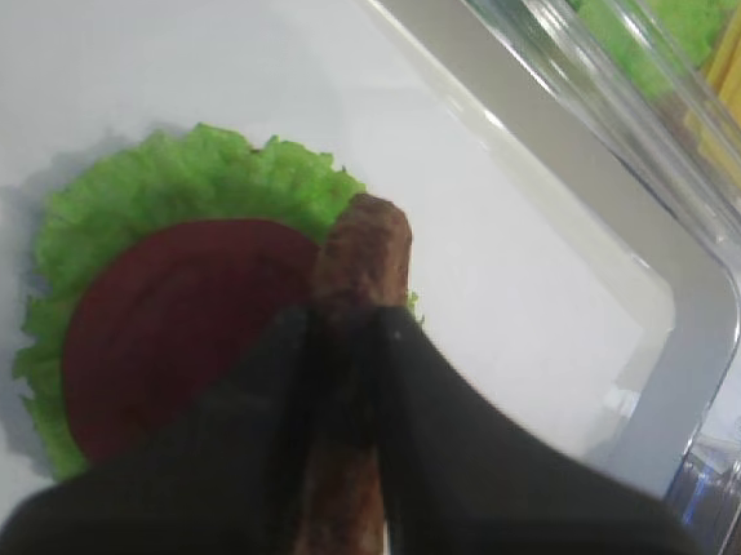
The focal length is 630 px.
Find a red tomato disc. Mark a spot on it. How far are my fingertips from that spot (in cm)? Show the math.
Where the fingertips would meet: at (343, 354), depth ~ 12.2 cm
Red tomato disc: at (171, 315), depth ~ 17.1 cm
Forward = object depth - fingertip depth = 17.1 - 12.2 = 4.9 cm
Right of the fingertips ~ -4.7 cm
Down from the fingertips ~ -0.1 cm
Distance = sqrt(forward**2 + right**2 + down**2) = sqrt(4.9**2 + (-4.7)**2 + (-0.1)**2) = 6.8 cm
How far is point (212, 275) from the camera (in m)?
0.176
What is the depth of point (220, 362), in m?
0.177
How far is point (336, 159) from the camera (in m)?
0.222
